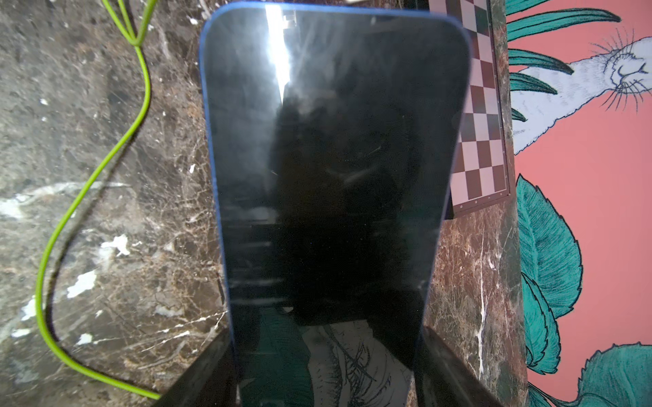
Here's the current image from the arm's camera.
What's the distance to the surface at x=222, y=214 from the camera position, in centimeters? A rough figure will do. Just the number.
7
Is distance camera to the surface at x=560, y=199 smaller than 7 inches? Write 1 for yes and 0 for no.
0
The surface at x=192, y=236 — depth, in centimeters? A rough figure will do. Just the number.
15
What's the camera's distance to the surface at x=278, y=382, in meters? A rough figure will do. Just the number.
0.09
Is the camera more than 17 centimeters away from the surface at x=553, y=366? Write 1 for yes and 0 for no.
1
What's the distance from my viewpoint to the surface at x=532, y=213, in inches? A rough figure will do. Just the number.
16
